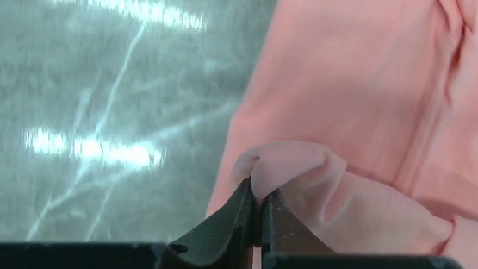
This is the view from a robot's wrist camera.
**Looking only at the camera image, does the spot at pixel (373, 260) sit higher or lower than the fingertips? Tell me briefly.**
The spot at pixel (373, 260) is lower in the camera image.

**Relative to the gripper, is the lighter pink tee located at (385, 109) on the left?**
No.

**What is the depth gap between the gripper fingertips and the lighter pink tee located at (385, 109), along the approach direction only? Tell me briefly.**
Around 7.7 cm to go.

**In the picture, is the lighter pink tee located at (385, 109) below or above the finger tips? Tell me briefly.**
In the picture, the lighter pink tee located at (385, 109) is above the finger tips.

